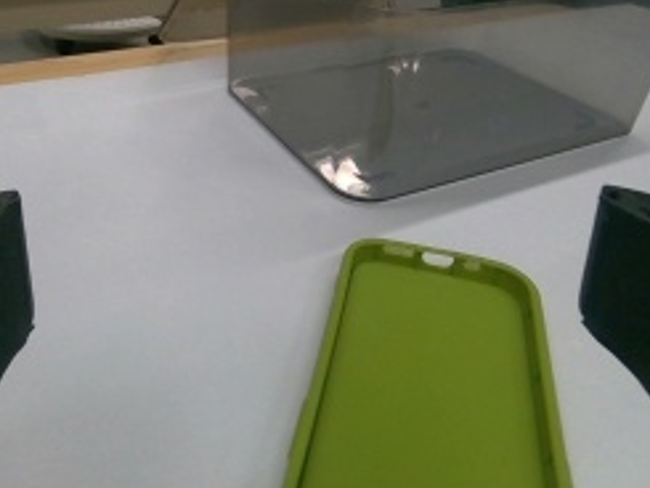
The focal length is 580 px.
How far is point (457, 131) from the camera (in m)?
0.28
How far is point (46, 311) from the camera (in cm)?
21.8
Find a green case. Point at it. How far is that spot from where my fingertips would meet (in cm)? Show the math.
Where the fingertips would meet: at (298, 207), depth ≈ 11.2 cm
Green case: at (428, 417), depth ≈ 18.3 cm
Forward = object depth - fingertip depth = 18.3 - 11.2 = 7.1 cm
Right of the fingertips ≈ 4.9 cm
Down from the fingertips ≈ 7.1 cm
Distance = √(forward² + right² + down²) = √(7.1² + 4.9² + 7.1²) = 11.2 cm
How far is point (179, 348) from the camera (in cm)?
20.5
